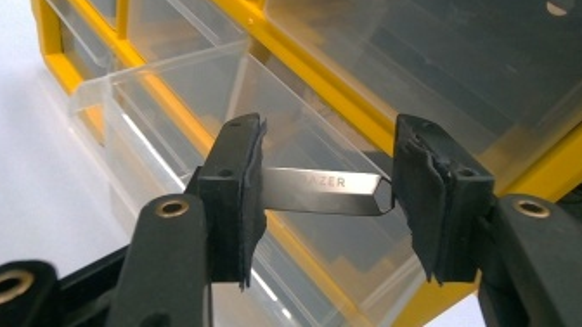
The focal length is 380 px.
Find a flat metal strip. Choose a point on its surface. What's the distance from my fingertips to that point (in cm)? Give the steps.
Where the fingertips would meet: at (325, 141), depth: about 11.2 cm
Flat metal strip: at (323, 191), depth: about 9.8 cm
Forward = object depth - fingertip depth = 9.8 - 11.2 = -1.4 cm
Right of the fingertips: about -0.2 cm
Down from the fingertips: about 1.2 cm
Total distance = sqrt(forward^2 + right^2 + down^2) = sqrt((-1.4)^2 + (-0.2)^2 + 1.2^2) = 1.9 cm
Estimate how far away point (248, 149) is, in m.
0.084
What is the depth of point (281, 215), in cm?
20.2
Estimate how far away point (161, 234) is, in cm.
6.1
